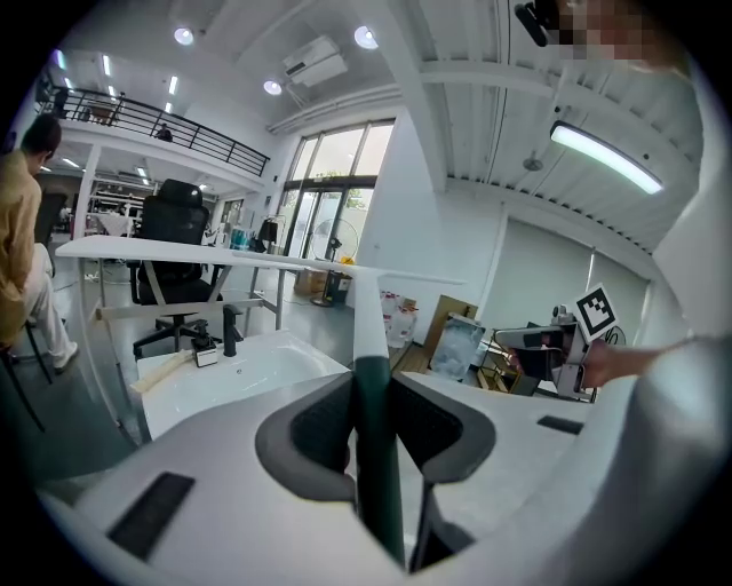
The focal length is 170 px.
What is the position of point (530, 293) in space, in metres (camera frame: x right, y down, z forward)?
(2.471, 0.074, 2.076)

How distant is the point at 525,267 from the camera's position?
2.104 m

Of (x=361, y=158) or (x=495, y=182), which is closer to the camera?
(x=495, y=182)

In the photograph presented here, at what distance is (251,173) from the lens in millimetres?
4261

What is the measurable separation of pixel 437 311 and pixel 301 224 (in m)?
3.977

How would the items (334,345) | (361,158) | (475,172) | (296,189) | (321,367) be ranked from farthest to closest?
(296,189), (361,158), (475,172), (334,345), (321,367)

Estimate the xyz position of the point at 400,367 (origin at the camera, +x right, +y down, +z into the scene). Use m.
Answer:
(0.372, 0.918, 1.878)

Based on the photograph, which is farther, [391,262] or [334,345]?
[391,262]

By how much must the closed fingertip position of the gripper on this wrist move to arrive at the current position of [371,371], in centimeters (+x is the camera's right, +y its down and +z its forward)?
(-0.7, -0.4, -1.3)

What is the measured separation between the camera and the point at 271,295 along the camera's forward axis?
248.1 cm

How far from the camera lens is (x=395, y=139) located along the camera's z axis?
2.855 metres

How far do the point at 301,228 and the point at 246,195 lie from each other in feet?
11.504

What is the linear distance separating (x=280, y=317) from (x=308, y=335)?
28.78 inches

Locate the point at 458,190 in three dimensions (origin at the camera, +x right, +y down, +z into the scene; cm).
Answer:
(146.8, -161.6, 243.2)

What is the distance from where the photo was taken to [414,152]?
2.701 m

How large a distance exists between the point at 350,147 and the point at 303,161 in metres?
1.744

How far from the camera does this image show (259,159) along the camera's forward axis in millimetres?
4428

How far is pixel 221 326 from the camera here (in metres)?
1.275

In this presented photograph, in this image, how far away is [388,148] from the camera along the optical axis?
2.934m

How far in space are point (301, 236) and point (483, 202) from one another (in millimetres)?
4153

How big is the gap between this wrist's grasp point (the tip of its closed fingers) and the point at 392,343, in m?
2.193

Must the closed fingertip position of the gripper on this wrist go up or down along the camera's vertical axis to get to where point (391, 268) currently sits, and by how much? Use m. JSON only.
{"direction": "up", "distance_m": 0.409}

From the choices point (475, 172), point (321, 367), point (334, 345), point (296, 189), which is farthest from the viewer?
point (296, 189)

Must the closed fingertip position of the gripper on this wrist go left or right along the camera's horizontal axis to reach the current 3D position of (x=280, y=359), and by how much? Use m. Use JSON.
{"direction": "left", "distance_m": 0.334}

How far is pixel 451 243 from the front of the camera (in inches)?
99.77

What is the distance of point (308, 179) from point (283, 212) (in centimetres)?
127.4
